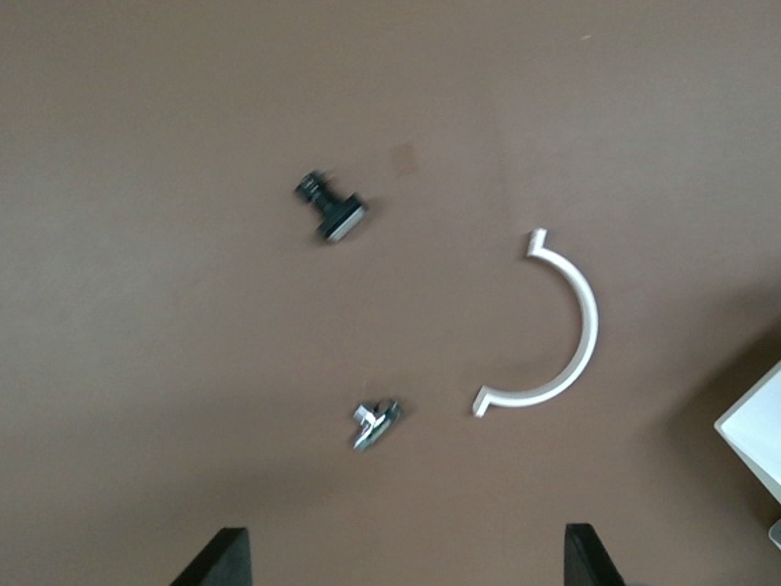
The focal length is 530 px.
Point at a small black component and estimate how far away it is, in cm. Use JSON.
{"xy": [340, 213], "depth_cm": 49.9}
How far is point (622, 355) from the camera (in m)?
0.561
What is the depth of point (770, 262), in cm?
56.0
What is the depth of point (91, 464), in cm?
53.5
